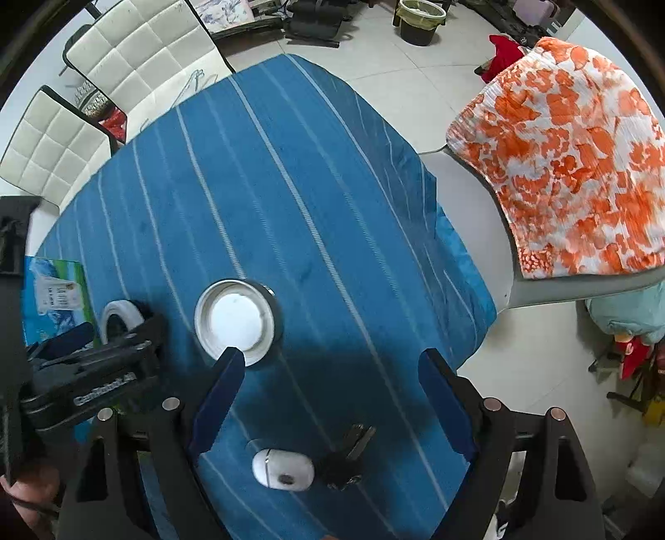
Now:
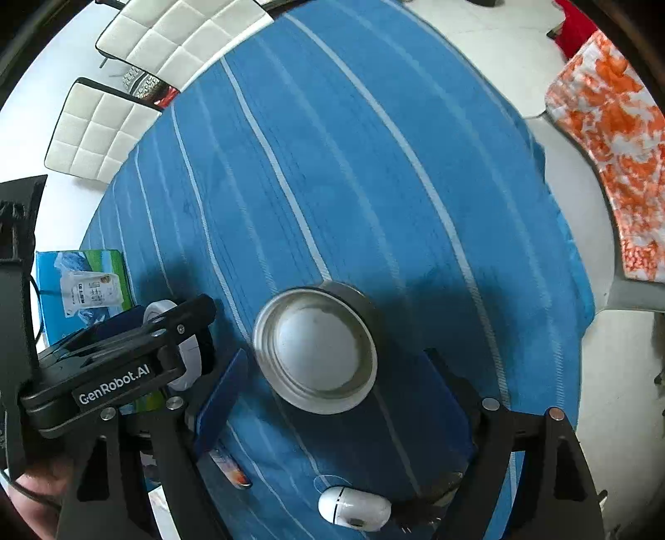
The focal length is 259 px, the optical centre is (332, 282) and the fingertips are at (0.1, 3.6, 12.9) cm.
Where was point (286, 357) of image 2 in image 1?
[217, 332]
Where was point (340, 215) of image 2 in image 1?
[251, 234]
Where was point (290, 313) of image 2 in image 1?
[219, 299]
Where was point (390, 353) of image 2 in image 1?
[287, 325]
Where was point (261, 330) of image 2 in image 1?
[199, 314]
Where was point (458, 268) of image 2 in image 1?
[327, 269]
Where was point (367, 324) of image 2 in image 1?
[270, 304]
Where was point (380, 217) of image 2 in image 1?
[277, 235]
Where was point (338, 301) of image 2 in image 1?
[250, 287]
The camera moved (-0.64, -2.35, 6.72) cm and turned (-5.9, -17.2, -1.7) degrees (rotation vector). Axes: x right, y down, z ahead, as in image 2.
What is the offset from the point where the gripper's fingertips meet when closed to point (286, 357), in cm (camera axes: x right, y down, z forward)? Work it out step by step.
Same point in image 1: (217, 332)
Lens distortion: small
Corrected for the turn = (217, 332) rotated by (5.9, 17.2, 1.7) degrees = (301, 300)
Parallax in y = 300 - 357 = -57 px
Pixels from centre = 300 - 282 = 18 px
Depth = (focal length × move down - pixels from centre × move ahead) / parallax = (259 × (-2.35) - 18 × 6.72) / (-57) = (-608.65 - 120.96) / (-57) = -729.61 / (-57) = 12.8 cm
Right of the camera ≈ -2.4 cm
Down from the camera ≈ 3.9 cm
Offset = (right, down, depth) - fingertips = (-2.4, 3.9, 12.8) - (0.1, 3.6, 12.9) = (-2.5, 0.3, -0.1) cm
Between the fingers? maybe
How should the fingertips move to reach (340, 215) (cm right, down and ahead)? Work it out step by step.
Same point in image 1: (251, 234)
Lens distortion: small
Corrected for the turn = (251, 234) rotated by (5.9, 17.2, 1.7) degrees = (332, 207)
Parallax in x = 332 - 340 = -8 px, too small to triangulate
Depth by eye ≈ 12.6 cm
Right of the camera = (x - centre x) × depth / focal length = (340 - 332) × 12.6 / 259 = 0.4 cm
Down from the camera = (y - centre y) × depth / focal length = (215 - 282) × 12.6 / 259 = -3.3 cm
Offset = (right, down, depth) - fingertips = (0.4, -3.3, 12.6) - (0.1, 3.6, 12.9) = (0.3, -6.9, -0.3) cm
Between the fingers? no
